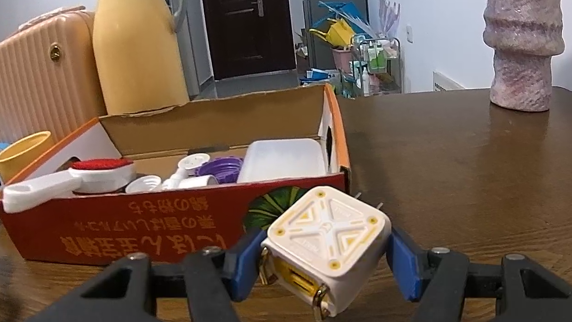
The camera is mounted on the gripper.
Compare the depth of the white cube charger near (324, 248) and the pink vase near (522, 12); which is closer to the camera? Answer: white cube charger
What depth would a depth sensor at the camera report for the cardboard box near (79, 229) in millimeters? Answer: 211
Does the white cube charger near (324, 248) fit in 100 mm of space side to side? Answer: yes
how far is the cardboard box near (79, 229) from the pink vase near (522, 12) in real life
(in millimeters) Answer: 570
